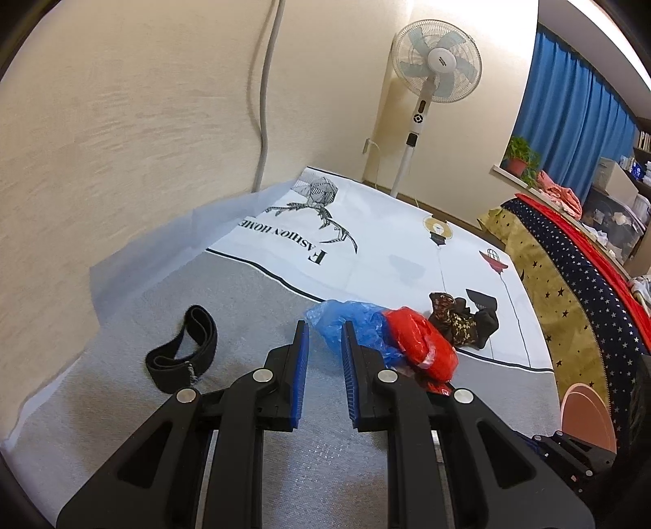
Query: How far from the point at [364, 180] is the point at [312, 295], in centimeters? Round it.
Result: About 138 centimeters.
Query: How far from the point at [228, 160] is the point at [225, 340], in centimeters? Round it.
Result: About 19 centimeters.
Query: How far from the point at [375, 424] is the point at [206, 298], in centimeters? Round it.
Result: About 19 centimeters.
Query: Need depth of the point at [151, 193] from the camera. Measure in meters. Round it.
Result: About 0.16 meters.
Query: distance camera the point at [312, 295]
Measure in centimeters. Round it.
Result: About 25 centimeters.
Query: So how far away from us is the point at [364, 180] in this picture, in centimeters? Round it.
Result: About 148 centimeters.
